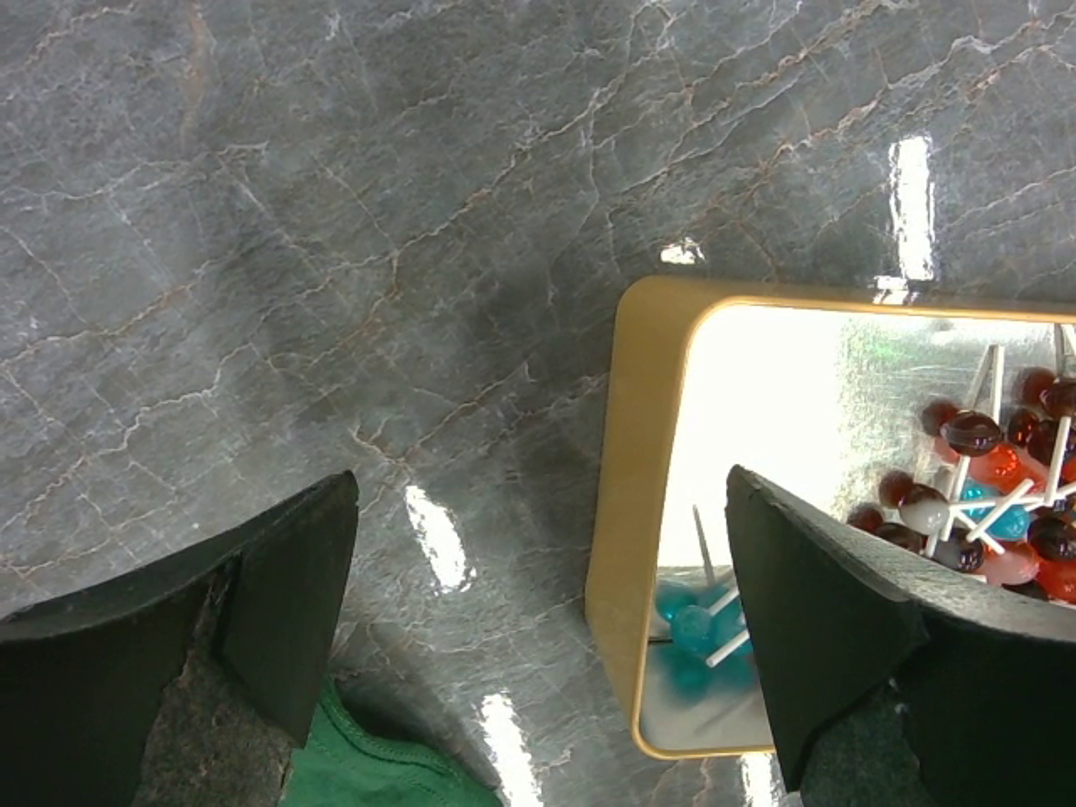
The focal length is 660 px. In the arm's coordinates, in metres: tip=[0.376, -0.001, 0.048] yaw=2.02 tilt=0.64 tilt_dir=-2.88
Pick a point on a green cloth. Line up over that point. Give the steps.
Green cloth: at (345, 765)
Where the gripper would land: (523, 439)
Offset right in the picture ~ -0.050 m
Offset up in the picture ~ -0.076 m
Picture right, in the arm's axes = (cos(yaw), sin(yaw)) = (cos(2.02), sin(2.02)) = (-0.434, 0.901)
Picture up, in the arm's axes = (-sin(yaw), cos(yaw)) = (-0.901, -0.434)
Move = offset right * picture right + offset up * picture up = -0.050 * (-0.434, 0.901) + (-0.076) * (-0.901, -0.434) = (0.090, -0.012) m
New position = tip + move = (0.376, -0.001) + (0.090, -0.012) = (0.466, -0.013) m
Distance to move = sqrt(0.090**2 + (-0.012)**2) = 0.091 m
Already lined up (within 0.02 m)? 0.091 >= 0.02, so no
